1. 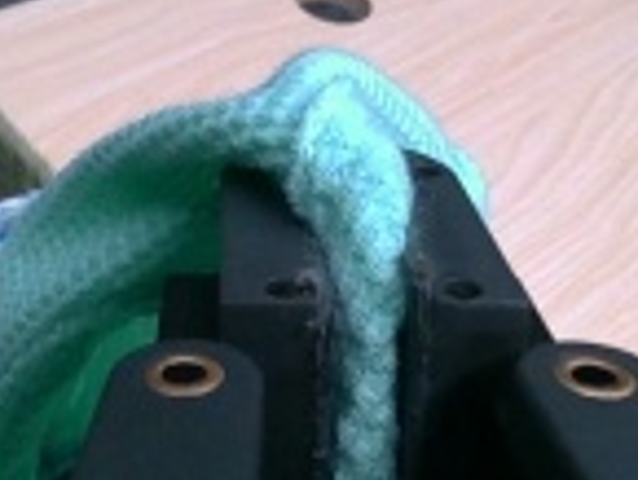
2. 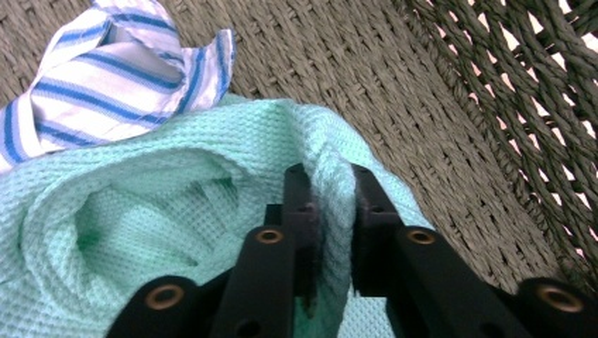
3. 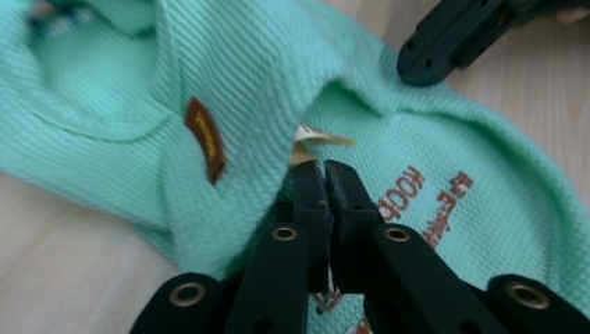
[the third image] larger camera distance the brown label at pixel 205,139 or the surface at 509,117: surface at 509,117
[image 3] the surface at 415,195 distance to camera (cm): 12
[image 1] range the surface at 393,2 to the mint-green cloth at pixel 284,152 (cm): 53
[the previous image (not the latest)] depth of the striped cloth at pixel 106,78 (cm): 10
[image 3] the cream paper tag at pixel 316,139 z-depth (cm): 10
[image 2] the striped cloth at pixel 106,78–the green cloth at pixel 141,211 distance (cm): 5
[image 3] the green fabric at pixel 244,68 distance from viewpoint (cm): 10
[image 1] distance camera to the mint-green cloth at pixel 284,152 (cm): 10
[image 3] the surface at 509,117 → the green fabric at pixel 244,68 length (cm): 13
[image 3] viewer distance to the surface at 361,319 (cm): 9
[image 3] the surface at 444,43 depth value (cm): 12
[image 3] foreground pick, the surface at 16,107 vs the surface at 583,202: surface at 16,107
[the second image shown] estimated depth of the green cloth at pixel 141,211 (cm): 10
